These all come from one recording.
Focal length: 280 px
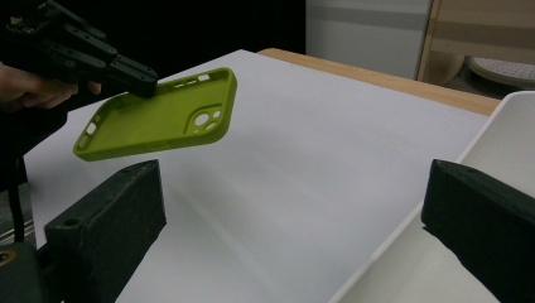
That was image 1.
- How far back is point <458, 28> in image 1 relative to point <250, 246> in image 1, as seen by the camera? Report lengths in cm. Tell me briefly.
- 93.0cm more distance.
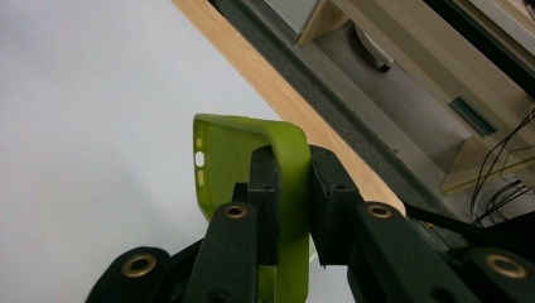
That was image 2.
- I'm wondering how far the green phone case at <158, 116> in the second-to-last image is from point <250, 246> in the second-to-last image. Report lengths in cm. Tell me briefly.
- approx 14.0cm
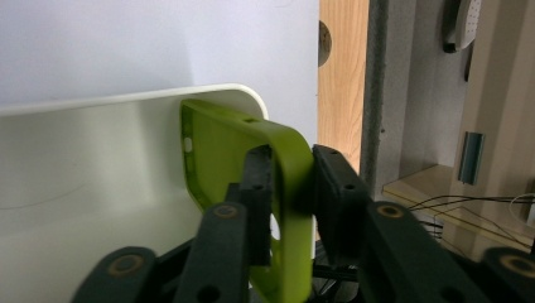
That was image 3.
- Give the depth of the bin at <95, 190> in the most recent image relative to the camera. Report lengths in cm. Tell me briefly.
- Roughly 19.4cm from the viewpoint.
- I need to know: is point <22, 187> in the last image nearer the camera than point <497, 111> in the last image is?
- yes
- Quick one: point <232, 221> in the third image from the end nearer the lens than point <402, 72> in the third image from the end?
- yes
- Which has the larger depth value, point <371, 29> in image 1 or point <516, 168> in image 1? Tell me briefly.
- Looks like point <371, 29> in image 1.
